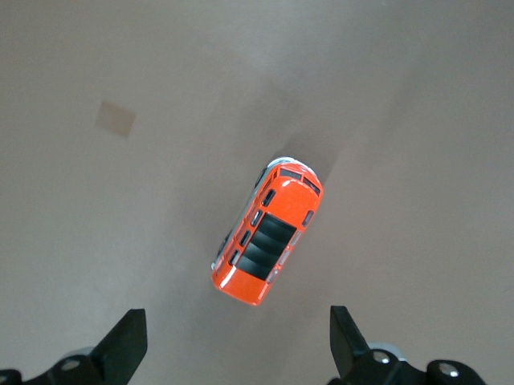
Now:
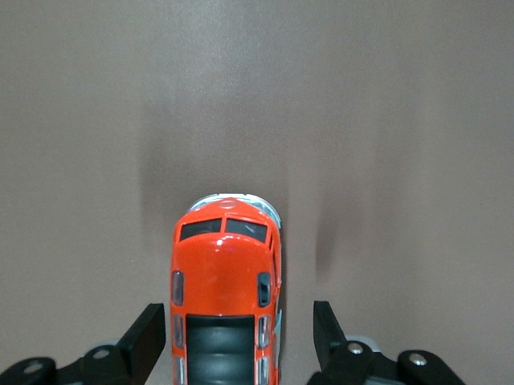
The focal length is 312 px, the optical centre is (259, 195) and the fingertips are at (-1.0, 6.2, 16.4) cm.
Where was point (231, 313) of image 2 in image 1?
[287, 222]
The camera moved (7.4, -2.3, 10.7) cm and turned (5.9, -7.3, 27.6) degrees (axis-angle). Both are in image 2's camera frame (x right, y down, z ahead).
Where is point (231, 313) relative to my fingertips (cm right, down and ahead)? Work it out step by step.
Match in image 1: (287, 222)
Lens distortion: small
With the camera's turn undone = (287, 222) rotated by (-5.9, 7.3, -27.6) degrees = (344, 228)
Shift in x = 344 - 231 = 113 px
Pixels from centre = 344 - 259 = 85 px
Depth = (focal length · move right - pixels from centre · move ahead) / shift = (312 · 7.4 - 85 · 10.7) / 113 = (2308.8 - 909.5) / 113 = 1399.3 / 113 = 12.4 cm
Right of the camera = (x - centre x) · depth / focal length = (231 - 259) · 12.4 / 312 = -1.1 cm
Down from the camera = (y - centre y) · depth / focal length = (313 - 195) · 12.4 / 312 = 4.7 cm
Offset = (right, down, depth) - fingertips = (-1.1, 4.7, 12.4) - (-1.0, 6.2, 16.4) = (-0.1, -1.5, -4.0) cm
Between the fingers? no
